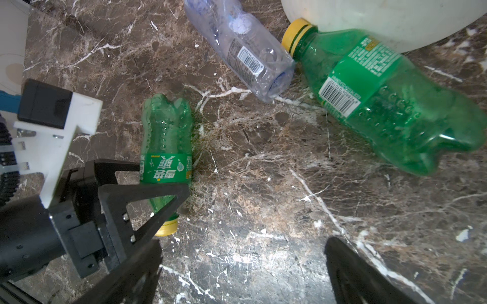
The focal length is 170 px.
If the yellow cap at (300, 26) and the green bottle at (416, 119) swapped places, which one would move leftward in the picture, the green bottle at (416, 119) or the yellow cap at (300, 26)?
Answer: The green bottle.
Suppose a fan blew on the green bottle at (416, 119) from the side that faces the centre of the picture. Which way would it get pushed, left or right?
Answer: Right.
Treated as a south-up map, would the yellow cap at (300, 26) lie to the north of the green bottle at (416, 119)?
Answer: No.
